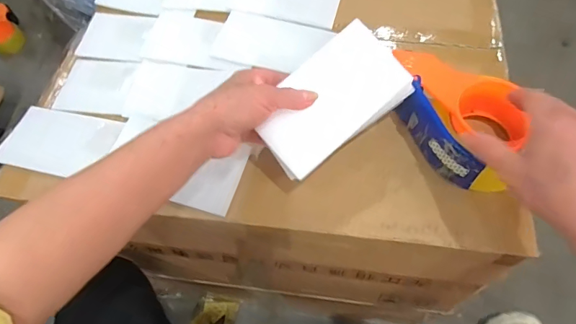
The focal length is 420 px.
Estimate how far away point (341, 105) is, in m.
0.386
